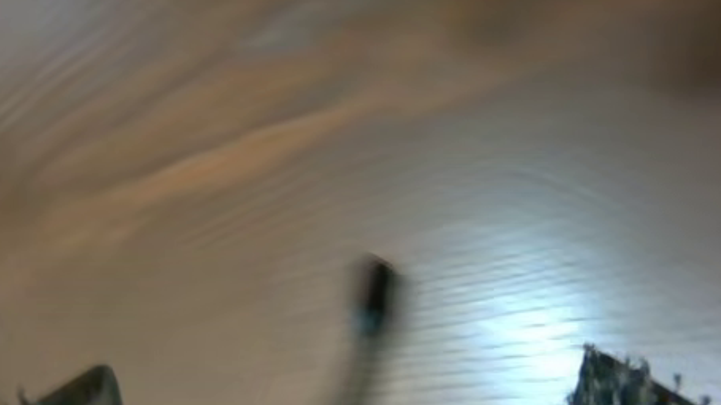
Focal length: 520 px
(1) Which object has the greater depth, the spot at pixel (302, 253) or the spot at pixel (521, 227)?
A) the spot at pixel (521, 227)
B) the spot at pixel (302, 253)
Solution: B
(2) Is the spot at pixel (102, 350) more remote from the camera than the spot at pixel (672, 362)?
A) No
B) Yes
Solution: B
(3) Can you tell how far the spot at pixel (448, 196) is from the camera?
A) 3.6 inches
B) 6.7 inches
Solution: B
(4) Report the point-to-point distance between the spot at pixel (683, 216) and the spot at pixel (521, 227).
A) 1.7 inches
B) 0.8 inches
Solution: A
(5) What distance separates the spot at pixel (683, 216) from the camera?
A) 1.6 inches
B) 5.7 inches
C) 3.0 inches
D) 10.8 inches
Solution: B
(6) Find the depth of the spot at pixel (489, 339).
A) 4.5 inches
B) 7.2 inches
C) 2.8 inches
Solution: B
